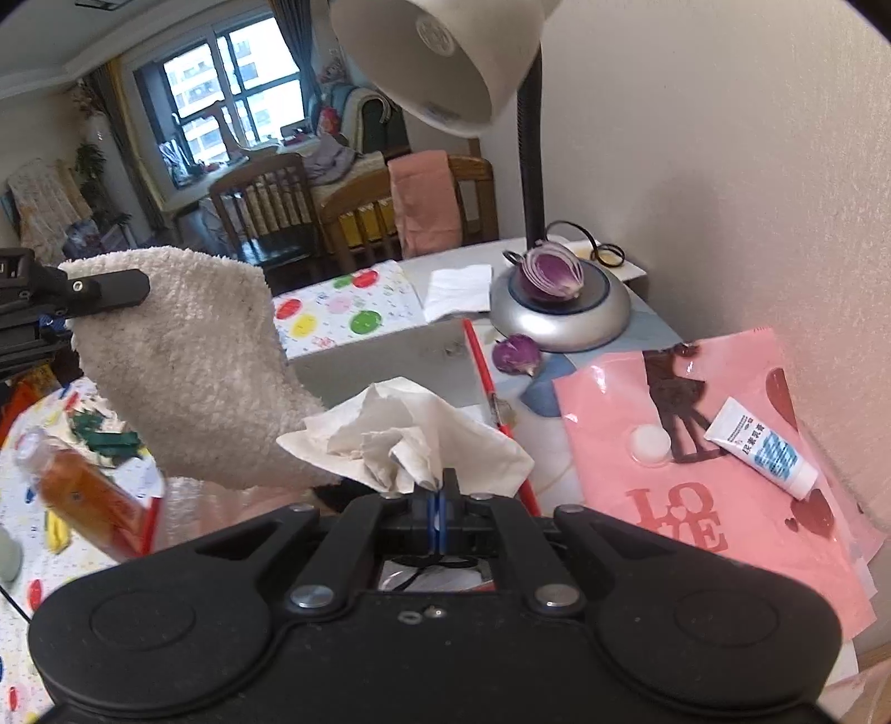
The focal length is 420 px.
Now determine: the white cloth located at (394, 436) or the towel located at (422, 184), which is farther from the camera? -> The towel.
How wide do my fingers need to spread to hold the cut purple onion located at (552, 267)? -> 7.1 cm.
